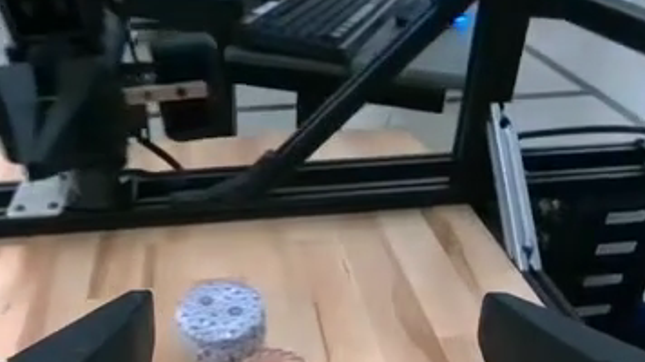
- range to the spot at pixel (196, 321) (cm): 38.3
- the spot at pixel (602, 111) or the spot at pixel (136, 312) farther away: spot at pixel (602, 111)
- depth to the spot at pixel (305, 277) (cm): 48.6
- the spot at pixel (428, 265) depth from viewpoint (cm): 50.8
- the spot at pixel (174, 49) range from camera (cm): 34.3
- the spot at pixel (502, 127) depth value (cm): 54.6
